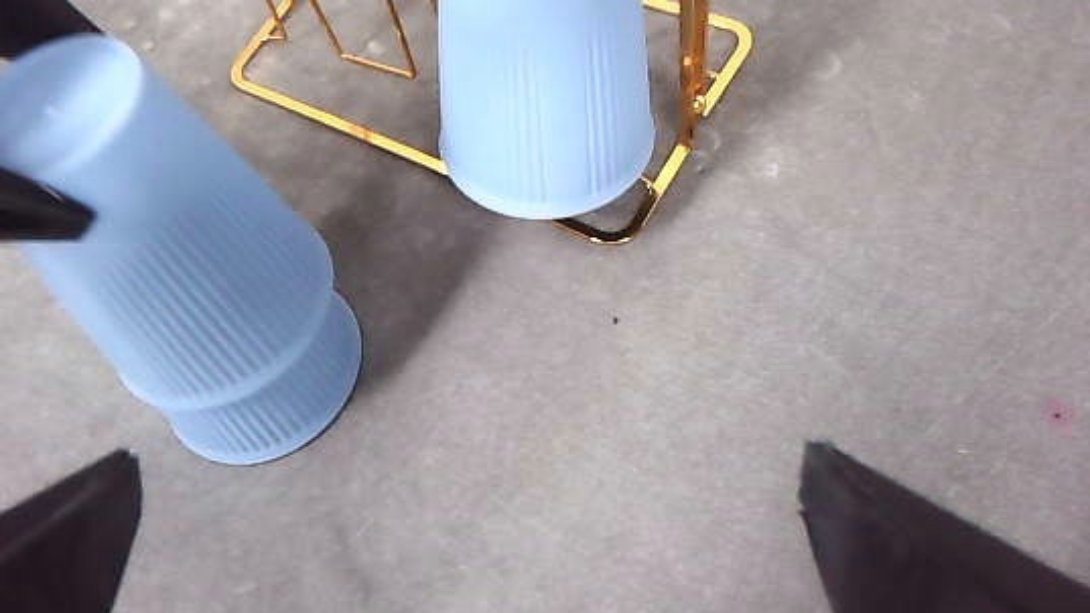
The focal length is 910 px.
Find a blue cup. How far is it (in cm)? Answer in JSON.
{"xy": [199, 281], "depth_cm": 27.3}
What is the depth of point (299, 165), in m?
0.422
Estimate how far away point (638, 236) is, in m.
0.367
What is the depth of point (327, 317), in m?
0.334
